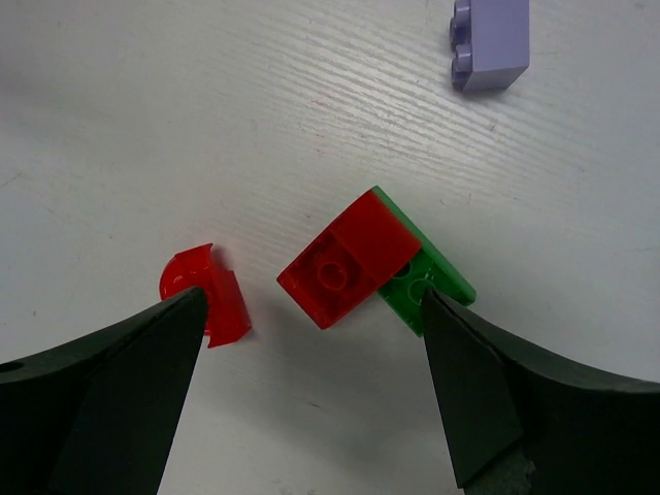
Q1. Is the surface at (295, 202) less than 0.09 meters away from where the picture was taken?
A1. no

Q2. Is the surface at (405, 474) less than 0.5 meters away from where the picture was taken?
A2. yes

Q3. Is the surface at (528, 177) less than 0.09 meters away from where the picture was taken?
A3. no

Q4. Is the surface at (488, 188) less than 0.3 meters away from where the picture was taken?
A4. yes

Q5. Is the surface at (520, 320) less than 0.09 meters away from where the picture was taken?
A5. no

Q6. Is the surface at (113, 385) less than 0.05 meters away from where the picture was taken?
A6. no

